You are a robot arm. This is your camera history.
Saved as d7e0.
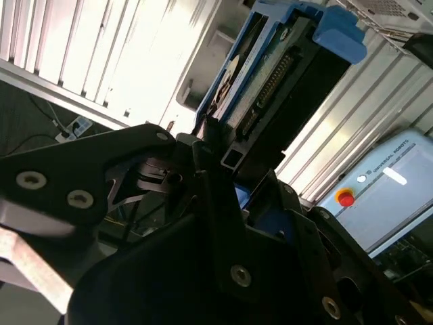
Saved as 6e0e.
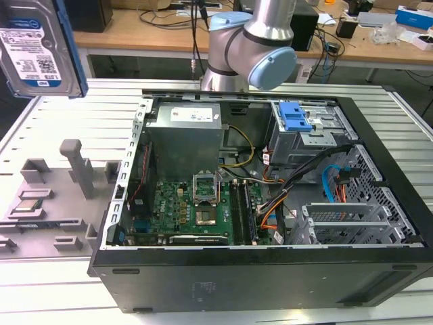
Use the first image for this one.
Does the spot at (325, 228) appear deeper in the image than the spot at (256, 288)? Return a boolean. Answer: True
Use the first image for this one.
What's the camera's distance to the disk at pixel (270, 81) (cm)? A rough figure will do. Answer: 11
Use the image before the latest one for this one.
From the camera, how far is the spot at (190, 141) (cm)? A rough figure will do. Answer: 12
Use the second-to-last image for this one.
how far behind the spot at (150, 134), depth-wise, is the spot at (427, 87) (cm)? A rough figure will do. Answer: 36
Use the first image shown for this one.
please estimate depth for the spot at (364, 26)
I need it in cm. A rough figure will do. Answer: 41
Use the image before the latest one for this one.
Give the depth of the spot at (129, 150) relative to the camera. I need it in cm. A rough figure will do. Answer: 9
